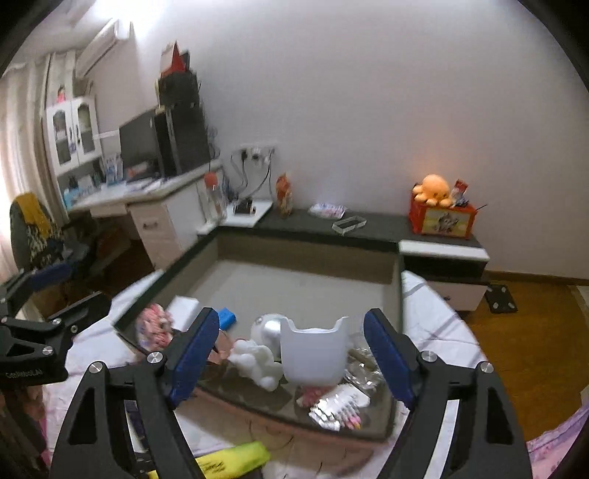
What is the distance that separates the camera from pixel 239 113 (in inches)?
42.92

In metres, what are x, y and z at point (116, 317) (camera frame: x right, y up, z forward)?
(-0.268, -0.100, 0.266)

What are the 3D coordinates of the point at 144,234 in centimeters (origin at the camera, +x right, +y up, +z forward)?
(-78.0, 9.9, 103.3)

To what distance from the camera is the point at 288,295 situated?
0.944ft

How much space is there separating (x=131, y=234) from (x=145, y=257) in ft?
1.56

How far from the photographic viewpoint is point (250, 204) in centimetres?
130.3

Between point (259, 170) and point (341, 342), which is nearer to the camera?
point (341, 342)

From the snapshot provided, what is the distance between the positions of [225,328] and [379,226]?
3.269 ft

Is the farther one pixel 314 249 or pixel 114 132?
pixel 114 132

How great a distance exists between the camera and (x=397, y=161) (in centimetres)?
101.7

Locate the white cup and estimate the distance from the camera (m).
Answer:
[315,356], 0.153 m

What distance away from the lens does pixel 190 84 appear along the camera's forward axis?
900mm

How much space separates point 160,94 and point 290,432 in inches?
53.67

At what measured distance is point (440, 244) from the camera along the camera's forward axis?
88.7 centimetres

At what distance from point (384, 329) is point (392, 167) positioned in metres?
1.18

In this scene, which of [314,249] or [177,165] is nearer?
[314,249]

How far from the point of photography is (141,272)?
163.3 centimetres

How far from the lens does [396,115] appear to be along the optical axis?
887 mm
